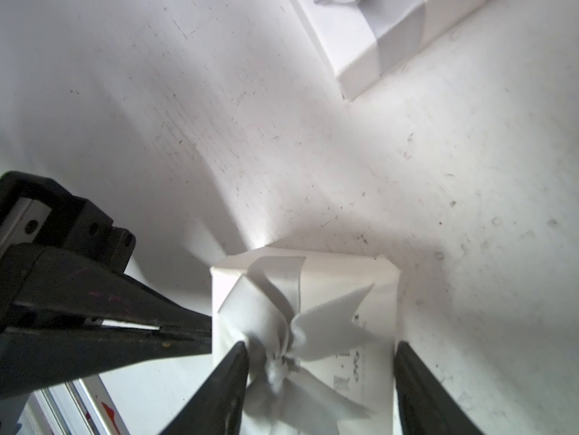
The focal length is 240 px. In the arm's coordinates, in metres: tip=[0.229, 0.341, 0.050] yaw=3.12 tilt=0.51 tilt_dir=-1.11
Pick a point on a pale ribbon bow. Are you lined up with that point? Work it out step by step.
Pale ribbon bow: pixel (287, 330)
Where the gripper would land: (323, 354)
Gap right in the image ≈ -0.011 m
Gap up in the image ≈ 0.011 m
Image right, in the arm's axes = (cos(yaw), sin(yaw)) = (cos(3.12), sin(3.12)) = (-1.000, 0.022)
Image up, in the arm's axes = (-sin(yaw), cos(yaw)) = (-0.022, -1.000)
Move = gap right × image right + gap up × image up = -0.011 × (-1.000, 0.022) + 0.011 × (-0.022, -1.000) = (0.011, -0.011) m
New position = tip + move = (0.229, 0.341) + (0.011, -0.011) = (0.240, 0.330) m
Length of the move = √(0.011² + (-0.011)²) = 0.016 m
Lined up (within 0.02 m)? 0.016 < 0.02, so yes
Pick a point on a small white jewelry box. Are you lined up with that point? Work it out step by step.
Small white jewelry box: pixel (351, 298)
Where the gripper would land: (323, 354)
Gap right in the image ≈ 0.012 m
Gap up in the image ≈ 0.021 m
Image right, in the arm's axes = (cos(yaw), sin(yaw)) = (cos(3.12), sin(3.12)) = (-1.000, 0.022)
Image up, in the arm's axes = (-sin(yaw), cos(yaw)) = (-0.022, -1.000)
Move = gap right × image right + gap up × image up = 0.012 × (-1.000, 0.022) + 0.021 × (-0.022, -1.000) = (-0.012, -0.021) m
New position = tip + move = (0.229, 0.341) + (-0.012, -0.021) = (0.217, 0.320) m
Length of the move = √((-0.012)² + (-0.021)²) = 0.024 m
Lined up (within 0.02 m)? 0.024 ≥ 0.02, so no
